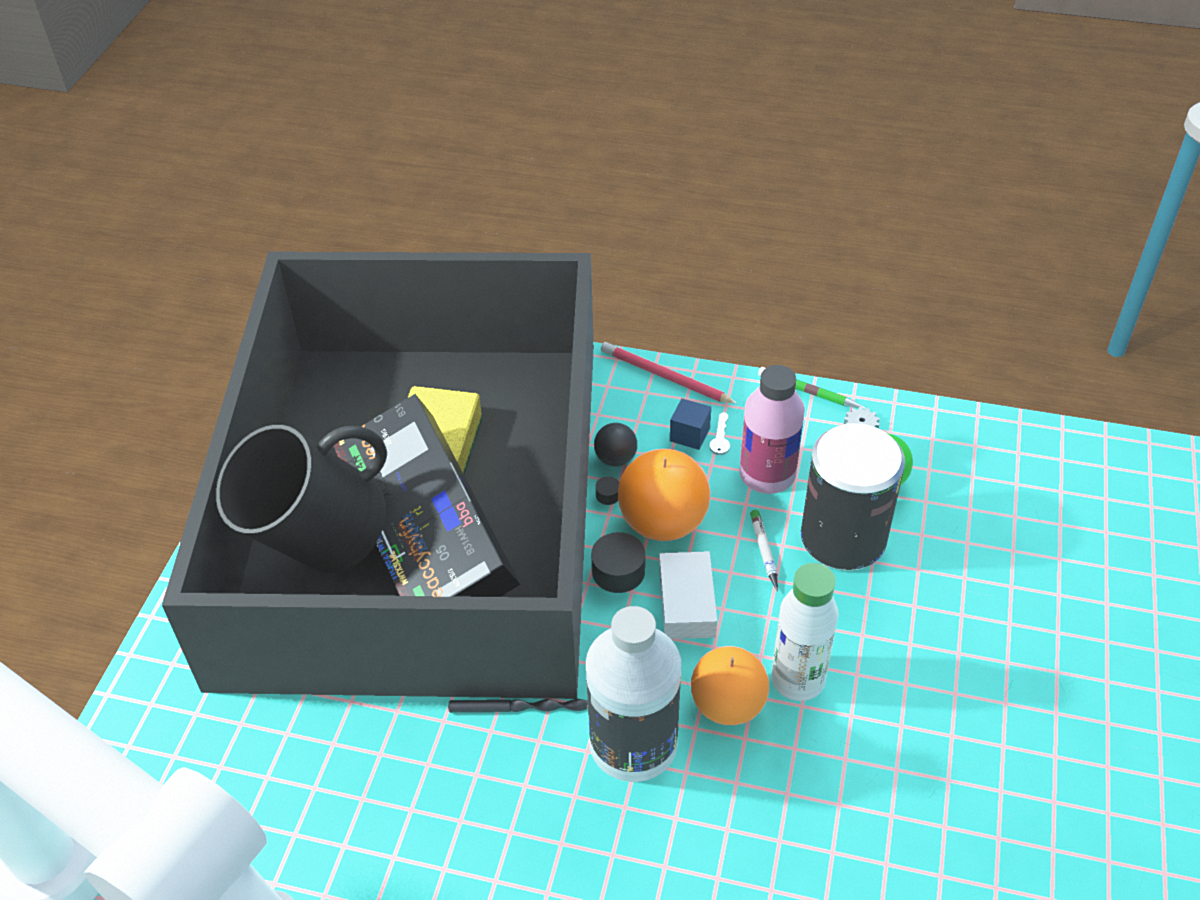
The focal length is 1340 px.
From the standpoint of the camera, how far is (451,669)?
1029 millimetres

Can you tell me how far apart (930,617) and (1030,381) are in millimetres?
1203

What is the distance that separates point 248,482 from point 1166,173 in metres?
2.094

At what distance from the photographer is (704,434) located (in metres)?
1.230

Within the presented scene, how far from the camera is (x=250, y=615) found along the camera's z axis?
982 millimetres

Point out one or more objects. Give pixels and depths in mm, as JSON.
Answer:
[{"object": "pen", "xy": [823, 393], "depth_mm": 1263}]

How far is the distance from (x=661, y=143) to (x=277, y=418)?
1.586 m

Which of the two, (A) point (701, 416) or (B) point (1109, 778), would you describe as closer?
(B) point (1109, 778)

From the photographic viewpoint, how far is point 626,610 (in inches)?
36.17

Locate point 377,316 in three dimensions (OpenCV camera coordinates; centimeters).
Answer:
(-21.4, -12.8, 128.5)

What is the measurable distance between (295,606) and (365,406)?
335 millimetres

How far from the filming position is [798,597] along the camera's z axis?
0.968m

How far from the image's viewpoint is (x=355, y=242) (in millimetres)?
2466

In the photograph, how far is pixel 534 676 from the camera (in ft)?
3.388

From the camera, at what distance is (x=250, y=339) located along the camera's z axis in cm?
116.4

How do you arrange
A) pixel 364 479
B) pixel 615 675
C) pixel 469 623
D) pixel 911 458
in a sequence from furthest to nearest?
pixel 911 458
pixel 364 479
pixel 469 623
pixel 615 675

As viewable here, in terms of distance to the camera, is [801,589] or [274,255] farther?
[274,255]

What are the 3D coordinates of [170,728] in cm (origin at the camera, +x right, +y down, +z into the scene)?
(-33.5, 21.7, 104.4)
